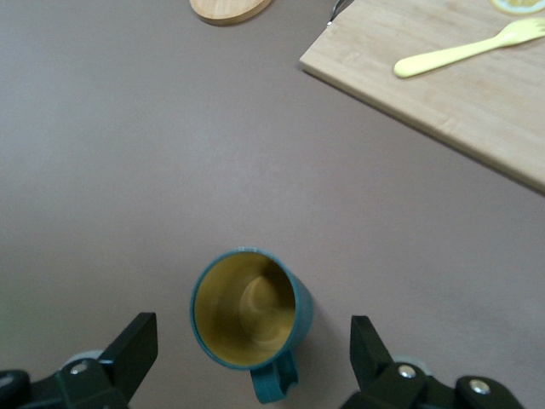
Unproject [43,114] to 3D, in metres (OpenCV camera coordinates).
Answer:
(-0.350, -0.142, 0.495)

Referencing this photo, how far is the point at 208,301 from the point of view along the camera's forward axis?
0.867ft

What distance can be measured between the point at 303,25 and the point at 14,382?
0.46 meters

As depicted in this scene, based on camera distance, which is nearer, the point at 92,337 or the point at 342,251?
the point at 342,251

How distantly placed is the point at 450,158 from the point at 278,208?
0.591 ft

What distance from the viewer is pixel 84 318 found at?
0.37 meters

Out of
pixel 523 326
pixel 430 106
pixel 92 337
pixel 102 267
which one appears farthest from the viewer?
pixel 102 267

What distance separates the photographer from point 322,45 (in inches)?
15.44

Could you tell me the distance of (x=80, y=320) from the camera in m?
0.37

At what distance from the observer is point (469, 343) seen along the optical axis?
0.905 feet

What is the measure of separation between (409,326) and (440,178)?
146mm

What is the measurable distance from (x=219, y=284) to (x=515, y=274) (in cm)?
25.6

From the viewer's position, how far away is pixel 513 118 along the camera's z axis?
1.029ft

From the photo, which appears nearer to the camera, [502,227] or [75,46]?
[502,227]

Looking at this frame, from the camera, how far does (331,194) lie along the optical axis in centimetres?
34.7

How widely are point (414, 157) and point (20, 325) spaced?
1.595 ft

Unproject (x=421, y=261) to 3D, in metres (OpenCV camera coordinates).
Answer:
(0.136, 0.049, 0.305)

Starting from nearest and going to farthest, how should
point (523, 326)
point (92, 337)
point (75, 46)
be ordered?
1. point (523, 326)
2. point (92, 337)
3. point (75, 46)

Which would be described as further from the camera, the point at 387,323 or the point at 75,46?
the point at 75,46

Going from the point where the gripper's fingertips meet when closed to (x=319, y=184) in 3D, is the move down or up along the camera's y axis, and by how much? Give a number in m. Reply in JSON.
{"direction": "up", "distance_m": 0.087}

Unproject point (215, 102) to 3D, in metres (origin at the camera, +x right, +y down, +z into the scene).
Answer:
(-0.077, -0.135, 0.423)

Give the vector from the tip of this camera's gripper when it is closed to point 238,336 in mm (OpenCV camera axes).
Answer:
(-24, 56, 137)

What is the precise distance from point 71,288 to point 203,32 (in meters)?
0.38

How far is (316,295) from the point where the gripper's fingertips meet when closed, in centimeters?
16.4

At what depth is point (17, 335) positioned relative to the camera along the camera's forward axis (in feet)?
1.26

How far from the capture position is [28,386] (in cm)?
10.0

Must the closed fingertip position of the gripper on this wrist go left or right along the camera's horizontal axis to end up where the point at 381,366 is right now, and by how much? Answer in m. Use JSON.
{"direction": "right", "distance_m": 0.047}
